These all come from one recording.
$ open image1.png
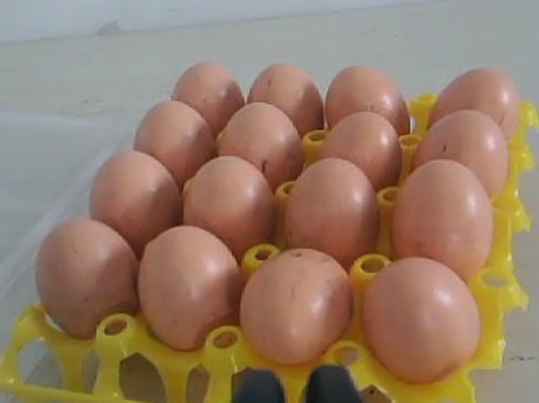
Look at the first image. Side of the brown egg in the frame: right.
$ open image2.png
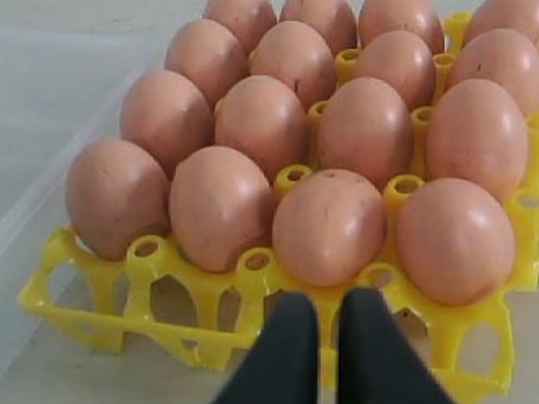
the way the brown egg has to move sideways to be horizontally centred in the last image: left.
